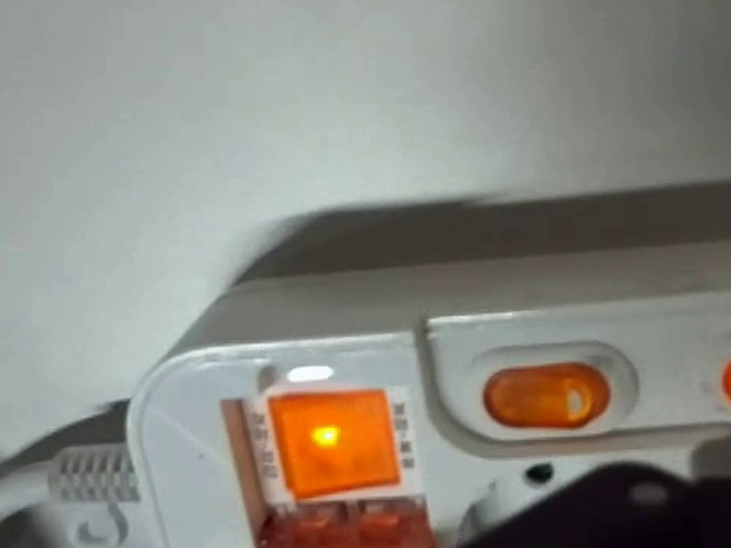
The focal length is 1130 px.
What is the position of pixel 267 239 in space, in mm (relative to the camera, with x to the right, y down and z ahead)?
(-19, -7, 238)

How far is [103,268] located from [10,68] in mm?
43

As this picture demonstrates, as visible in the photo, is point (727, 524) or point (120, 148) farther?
point (120, 148)

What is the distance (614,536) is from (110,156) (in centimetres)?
15.7

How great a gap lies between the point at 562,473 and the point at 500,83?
0.07 m

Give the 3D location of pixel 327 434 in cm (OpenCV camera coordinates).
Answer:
(-0.6, 2.9, 20.5)

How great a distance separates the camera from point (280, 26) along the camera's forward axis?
0.22 meters

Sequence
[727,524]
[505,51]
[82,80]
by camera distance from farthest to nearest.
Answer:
[82,80] > [505,51] > [727,524]

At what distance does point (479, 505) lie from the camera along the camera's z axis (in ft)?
0.66

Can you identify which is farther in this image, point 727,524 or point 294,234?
point 294,234

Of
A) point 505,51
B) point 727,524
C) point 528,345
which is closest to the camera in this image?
point 727,524

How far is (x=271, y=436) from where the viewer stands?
20.8 centimetres

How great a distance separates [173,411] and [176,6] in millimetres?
76

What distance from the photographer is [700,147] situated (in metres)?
0.21

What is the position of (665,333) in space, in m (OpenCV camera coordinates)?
(0.050, 0.010, 0.182)

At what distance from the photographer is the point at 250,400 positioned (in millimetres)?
206

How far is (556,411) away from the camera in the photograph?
0.19m

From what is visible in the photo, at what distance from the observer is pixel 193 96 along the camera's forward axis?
0.758 feet

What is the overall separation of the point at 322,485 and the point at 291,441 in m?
0.01

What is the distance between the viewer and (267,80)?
8.93 inches

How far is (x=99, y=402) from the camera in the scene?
261 millimetres

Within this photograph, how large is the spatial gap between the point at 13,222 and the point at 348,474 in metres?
0.09

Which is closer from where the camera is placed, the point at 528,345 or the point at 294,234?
the point at 528,345
